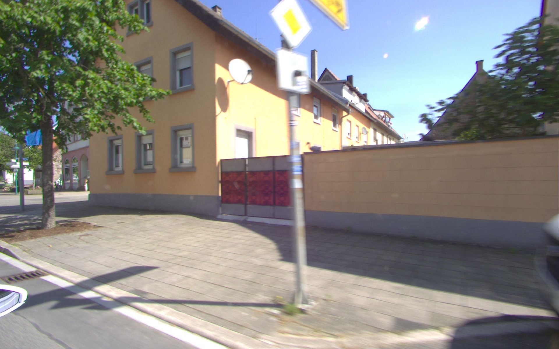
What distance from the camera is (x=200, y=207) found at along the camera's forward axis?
10.1 m

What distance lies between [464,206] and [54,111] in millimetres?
9653

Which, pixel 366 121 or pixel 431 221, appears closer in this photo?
pixel 431 221

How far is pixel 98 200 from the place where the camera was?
13493 mm

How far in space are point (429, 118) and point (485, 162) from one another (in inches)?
62.8

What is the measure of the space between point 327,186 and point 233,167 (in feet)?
11.4

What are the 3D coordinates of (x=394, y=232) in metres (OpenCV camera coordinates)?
(2.65, 1.17, 6.58)

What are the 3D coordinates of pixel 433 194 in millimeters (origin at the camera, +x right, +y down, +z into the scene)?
(3318, 303, 6170)

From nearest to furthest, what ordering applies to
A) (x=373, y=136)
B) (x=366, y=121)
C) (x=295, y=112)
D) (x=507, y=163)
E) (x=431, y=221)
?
1. (x=295, y=112)
2. (x=507, y=163)
3. (x=431, y=221)
4. (x=366, y=121)
5. (x=373, y=136)

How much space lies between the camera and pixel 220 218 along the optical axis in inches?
367

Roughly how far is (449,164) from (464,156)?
0.30m

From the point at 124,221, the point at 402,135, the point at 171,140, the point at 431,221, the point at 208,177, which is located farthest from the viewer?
the point at 402,135

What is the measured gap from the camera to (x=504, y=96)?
17.9 feet

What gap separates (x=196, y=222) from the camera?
8706 millimetres

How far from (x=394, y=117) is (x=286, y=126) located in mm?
29803

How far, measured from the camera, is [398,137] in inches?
1609

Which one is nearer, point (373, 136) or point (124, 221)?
point (124, 221)

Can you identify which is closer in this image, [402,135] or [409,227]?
[409,227]

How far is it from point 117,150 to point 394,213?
12.4 metres

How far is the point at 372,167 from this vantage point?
6844 millimetres

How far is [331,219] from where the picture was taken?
7.43m

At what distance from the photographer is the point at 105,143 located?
43.5ft

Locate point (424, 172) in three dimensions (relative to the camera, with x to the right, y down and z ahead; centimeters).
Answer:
(317, -16, 626)
